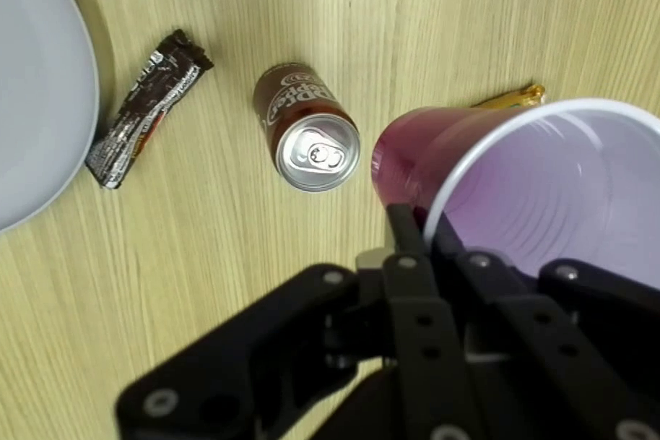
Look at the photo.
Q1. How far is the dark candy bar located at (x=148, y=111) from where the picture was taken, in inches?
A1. 15.1 inches

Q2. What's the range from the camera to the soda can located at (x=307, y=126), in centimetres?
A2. 31.5 centimetres

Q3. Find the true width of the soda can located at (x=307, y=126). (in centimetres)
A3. 5.2 centimetres

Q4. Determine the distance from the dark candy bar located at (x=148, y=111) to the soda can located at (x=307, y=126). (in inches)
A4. 5.3 inches

